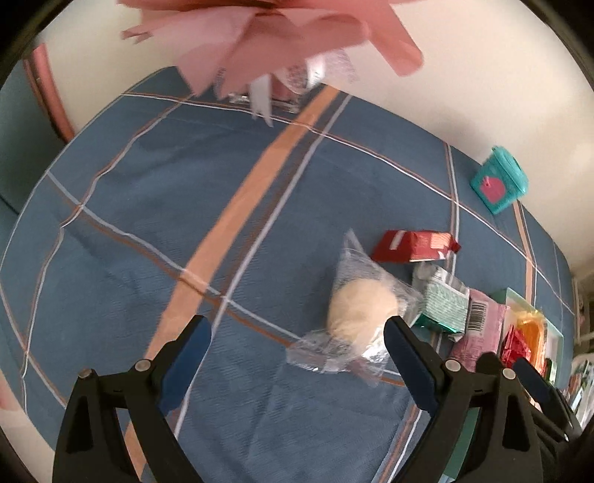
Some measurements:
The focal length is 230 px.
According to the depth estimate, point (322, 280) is 7.3 in from the camera.
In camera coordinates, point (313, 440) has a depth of 5.3 in.
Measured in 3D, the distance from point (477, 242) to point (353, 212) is 7.1 in.
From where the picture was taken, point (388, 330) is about 3.9 in away.
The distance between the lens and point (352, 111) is 11.5 in.
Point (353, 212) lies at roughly 8.4 in from the camera.
